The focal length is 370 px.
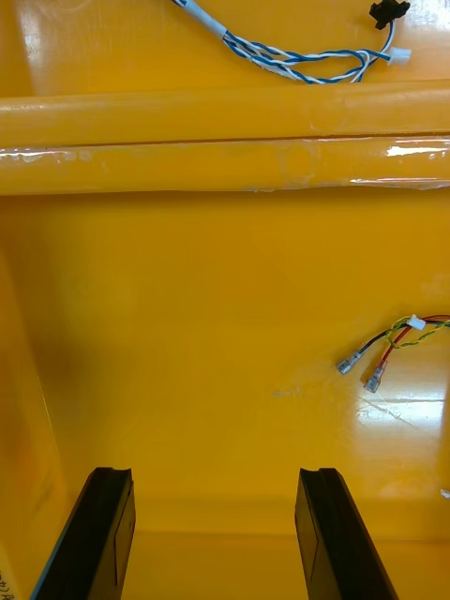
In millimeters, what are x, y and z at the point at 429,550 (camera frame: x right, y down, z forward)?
(165, 194, 283)

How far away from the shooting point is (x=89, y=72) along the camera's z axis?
0.171m

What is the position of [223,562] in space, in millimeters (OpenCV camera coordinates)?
(5, 201, 280)

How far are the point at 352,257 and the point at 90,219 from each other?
14.3 cm

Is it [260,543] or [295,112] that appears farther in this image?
[260,543]

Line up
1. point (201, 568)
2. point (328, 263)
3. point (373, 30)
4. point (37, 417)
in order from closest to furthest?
point (373, 30), point (328, 263), point (37, 417), point (201, 568)

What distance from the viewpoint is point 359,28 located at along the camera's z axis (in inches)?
6.24

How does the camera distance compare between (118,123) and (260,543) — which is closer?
(118,123)

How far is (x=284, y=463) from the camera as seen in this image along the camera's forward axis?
261mm

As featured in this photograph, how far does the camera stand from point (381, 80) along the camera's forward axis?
0.546 feet

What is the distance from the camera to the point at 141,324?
22.4 centimetres

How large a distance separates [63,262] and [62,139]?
0.327 feet

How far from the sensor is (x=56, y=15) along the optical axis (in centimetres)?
16.3

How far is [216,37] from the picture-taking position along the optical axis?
0.163m

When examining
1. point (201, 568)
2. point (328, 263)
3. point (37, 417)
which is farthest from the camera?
point (201, 568)

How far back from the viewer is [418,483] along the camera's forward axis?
0.263 metres

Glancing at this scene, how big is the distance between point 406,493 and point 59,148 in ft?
1.006

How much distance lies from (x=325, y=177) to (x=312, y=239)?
0.243 feet

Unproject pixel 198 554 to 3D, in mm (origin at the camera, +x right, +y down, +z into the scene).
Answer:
(-15, 199, 285)

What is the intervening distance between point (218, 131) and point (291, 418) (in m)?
0.189

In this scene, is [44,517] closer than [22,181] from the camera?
No

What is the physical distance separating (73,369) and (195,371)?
0.079 m

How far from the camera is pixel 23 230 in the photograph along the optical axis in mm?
204
